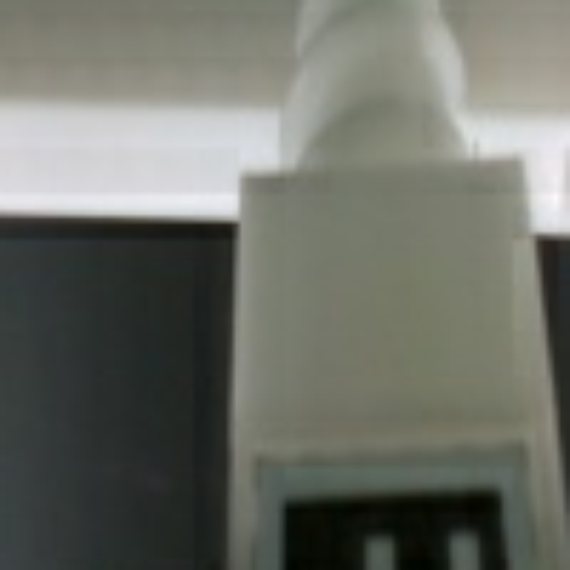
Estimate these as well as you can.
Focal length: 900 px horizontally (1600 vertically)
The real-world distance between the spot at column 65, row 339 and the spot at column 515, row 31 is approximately 15.4 cm.
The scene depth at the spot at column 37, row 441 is 31.0 cm.
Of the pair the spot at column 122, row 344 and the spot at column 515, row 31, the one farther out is the spot at column 122, row 344.
